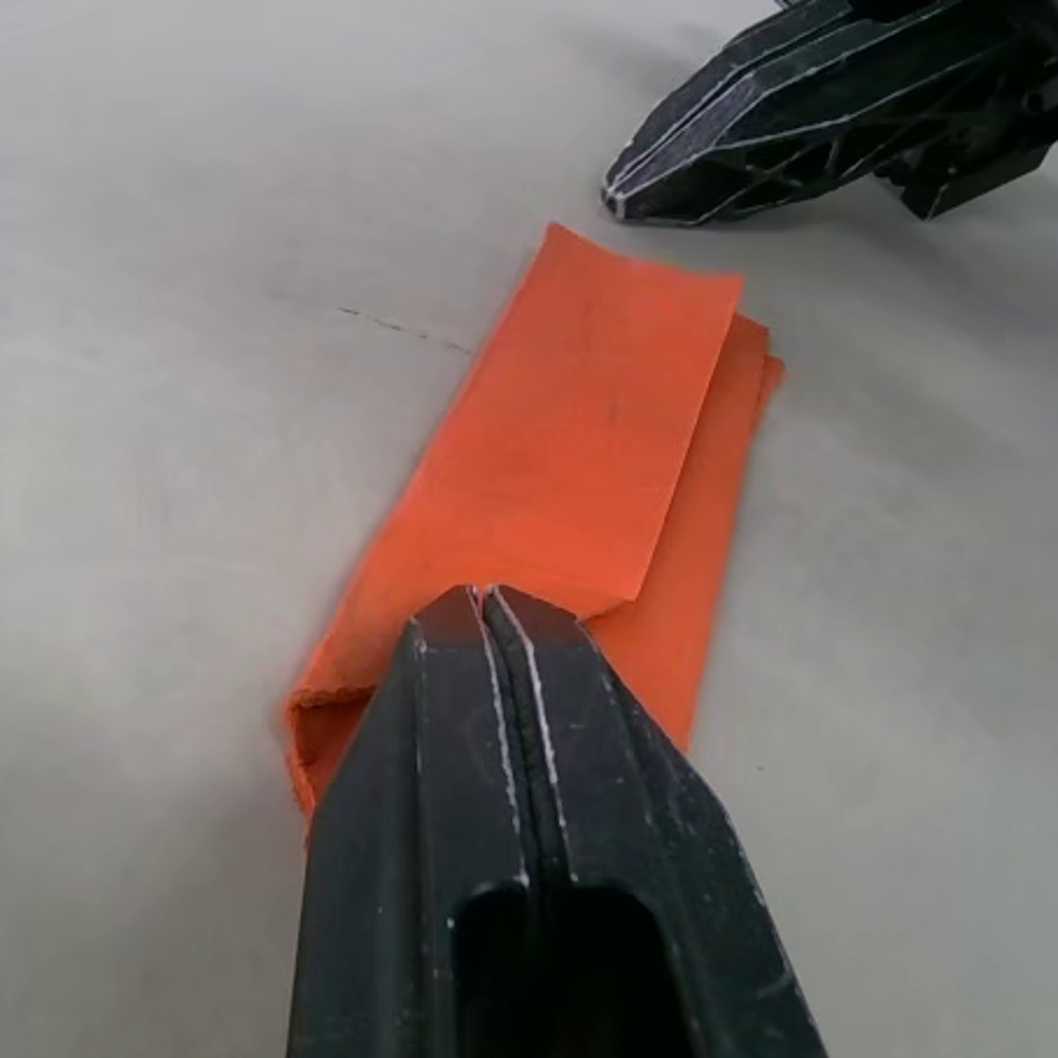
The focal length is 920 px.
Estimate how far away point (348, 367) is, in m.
0.129
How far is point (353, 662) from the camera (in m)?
0.101
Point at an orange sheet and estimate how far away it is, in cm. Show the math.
Location: (579, 476)
Endpoints: (394, 508), (716, 600)
Apparent span = √((716 - 394)² + (600 - 508)²) = 335 px
Physical span ≈ 4.2 cm
Depth = focal length · physical span / apparent span = 920 · 4.2 / 335 = 11.5 cm
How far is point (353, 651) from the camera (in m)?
0.102
